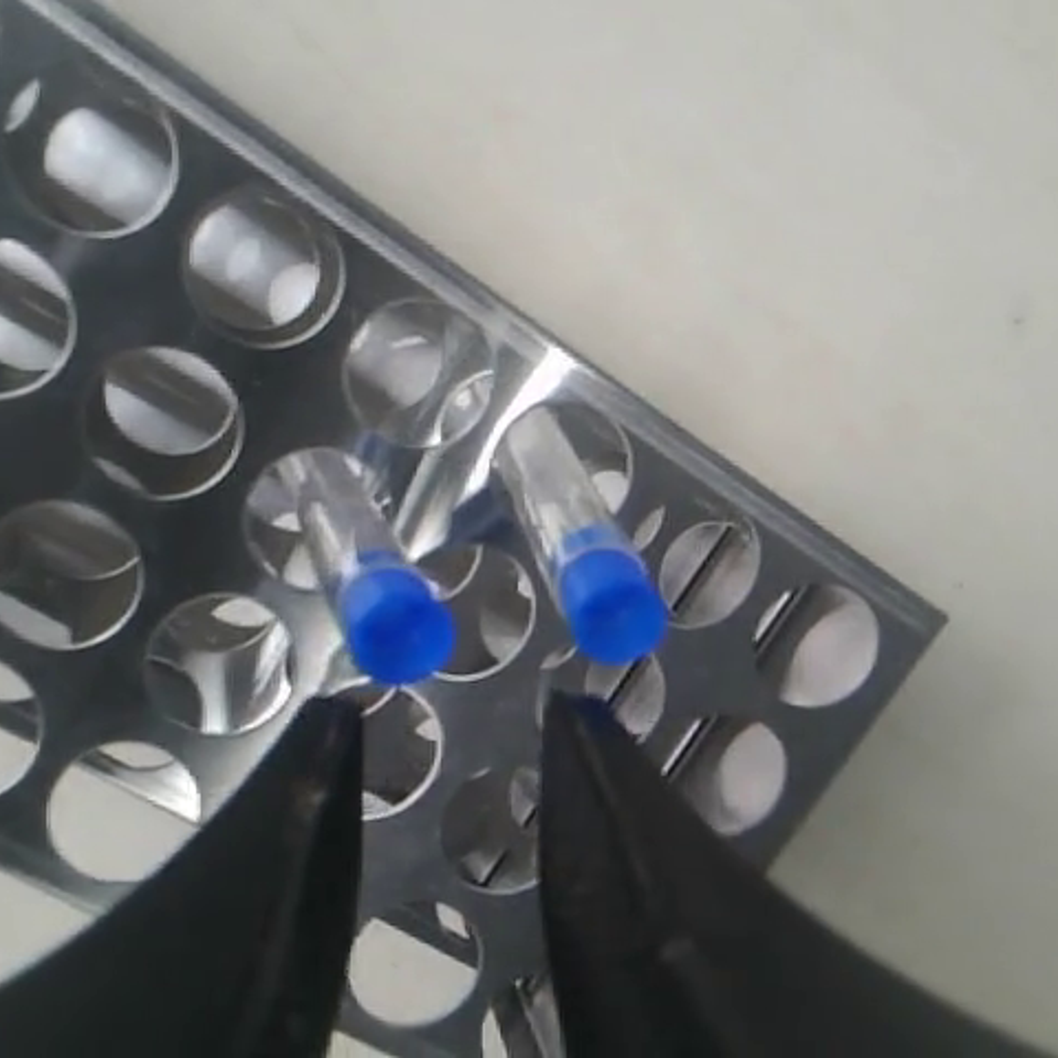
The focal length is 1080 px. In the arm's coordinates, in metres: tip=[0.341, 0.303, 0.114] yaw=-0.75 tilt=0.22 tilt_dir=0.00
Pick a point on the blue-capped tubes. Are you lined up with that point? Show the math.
Blue-capped tubes: at (395, 620)
Going straight down, the gripper lands at: (358, 506)
Gap right in the image ≈ -0.007 m (as if seen from straight overhead; perspective puts the point's pixel right of the landing spot)
Gap up in the image ≈ 0.014 m (as if seen from straight overhead; perspective puts the point's pixel below the landing spot)
Image right, in the arm's axes = (cos(yaw), sin(yaw)) = (cos(-0.75), sin(-0.75)) = (0.732, -0.682)
Image up, in the arm's axes = (-sin(yaw), cos(yaw)) = (0.682, 0.732)
Move = gap right × image right + gap up × image up = -0.007 × (0.732, -0.682) + 0.014 × (0.682, 0.732) = (0.004, 0.015) m
Target = tip + move = (0.341, 0.303) + (0.004, 0.015) = (0.345, 0.318) m
Length of the move = √(0.004² + 0.015²) = 0.016 m
Lined up (within 0.02 m)? 0.016 < 0.02, so yes
